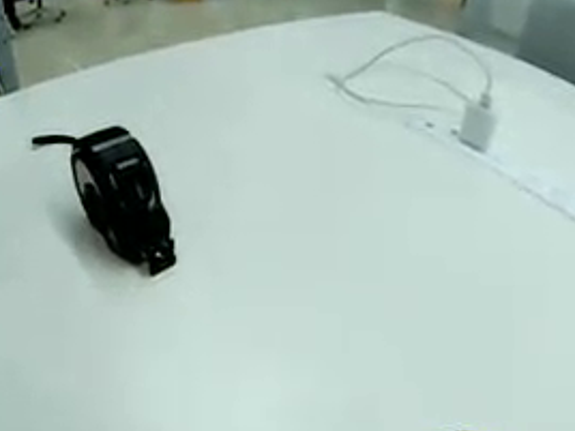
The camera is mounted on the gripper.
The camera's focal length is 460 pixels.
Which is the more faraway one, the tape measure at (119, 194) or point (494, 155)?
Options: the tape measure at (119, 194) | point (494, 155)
point (494, 155)
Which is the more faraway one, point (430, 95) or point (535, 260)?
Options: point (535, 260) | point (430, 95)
point (430, 95)
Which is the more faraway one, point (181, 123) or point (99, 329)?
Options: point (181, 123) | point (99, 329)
point (181, 123)
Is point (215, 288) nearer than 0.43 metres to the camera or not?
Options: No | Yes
Yes
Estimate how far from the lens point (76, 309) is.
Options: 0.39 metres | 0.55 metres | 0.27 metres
0.27 metres
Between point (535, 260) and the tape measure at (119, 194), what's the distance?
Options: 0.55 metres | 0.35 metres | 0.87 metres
0.35 metres
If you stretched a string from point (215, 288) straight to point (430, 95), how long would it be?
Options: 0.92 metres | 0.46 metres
0.46 metres
